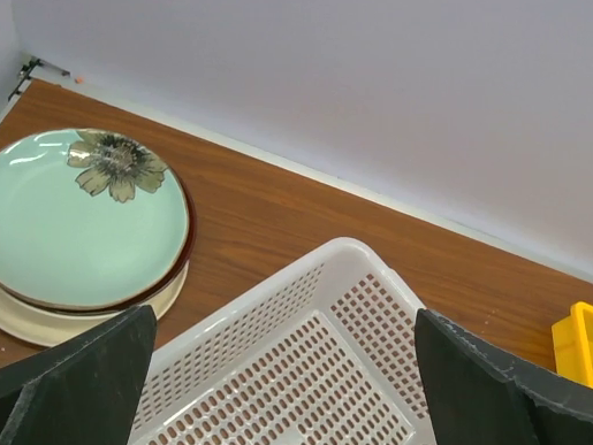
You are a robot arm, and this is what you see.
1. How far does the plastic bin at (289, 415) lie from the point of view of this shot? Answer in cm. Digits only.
45.8
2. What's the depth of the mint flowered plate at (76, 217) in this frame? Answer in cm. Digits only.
45.6
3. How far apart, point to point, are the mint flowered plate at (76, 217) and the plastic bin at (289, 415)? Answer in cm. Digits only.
29.7
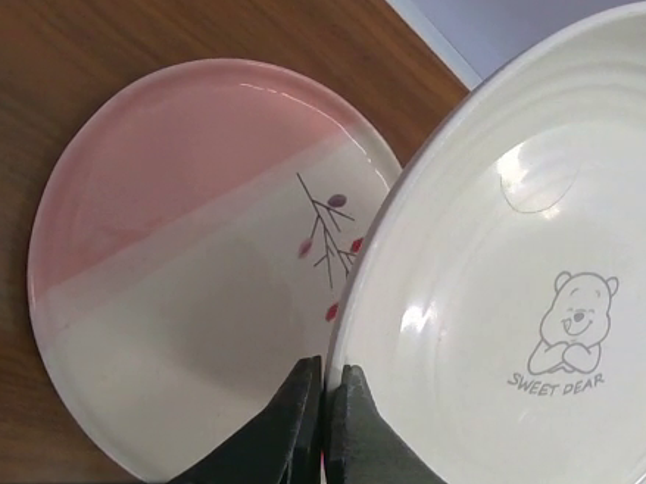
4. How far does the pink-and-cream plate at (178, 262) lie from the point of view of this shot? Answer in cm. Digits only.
24.9
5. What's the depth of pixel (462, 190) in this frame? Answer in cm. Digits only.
15.4
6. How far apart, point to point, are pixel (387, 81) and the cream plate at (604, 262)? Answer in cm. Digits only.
20.4
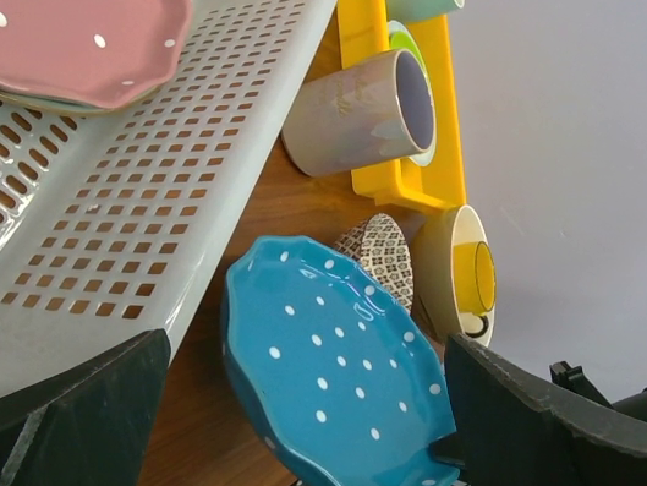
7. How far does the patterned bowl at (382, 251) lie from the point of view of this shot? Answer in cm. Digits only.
44.6
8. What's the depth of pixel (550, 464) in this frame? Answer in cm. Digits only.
7.6
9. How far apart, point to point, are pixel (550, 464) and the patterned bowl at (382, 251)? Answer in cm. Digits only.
37.2
